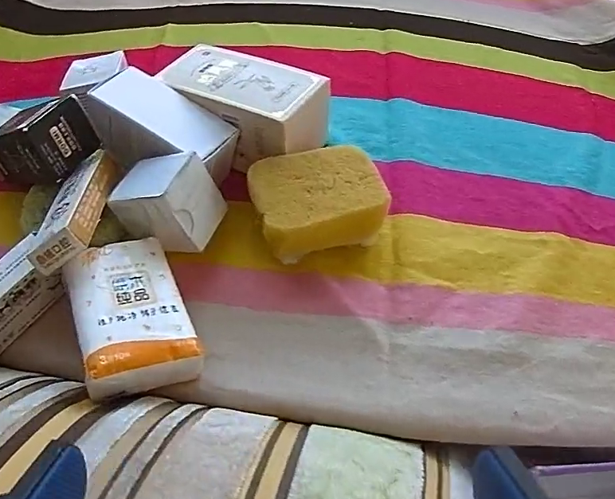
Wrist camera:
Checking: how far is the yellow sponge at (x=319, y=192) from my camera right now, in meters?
0.241 meters
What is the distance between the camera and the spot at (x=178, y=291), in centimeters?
22.2 centimeters
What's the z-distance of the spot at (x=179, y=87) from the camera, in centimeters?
26.3 centimeters
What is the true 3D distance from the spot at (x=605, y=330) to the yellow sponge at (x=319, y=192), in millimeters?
171 millimeters
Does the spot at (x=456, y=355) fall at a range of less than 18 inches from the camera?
Yep
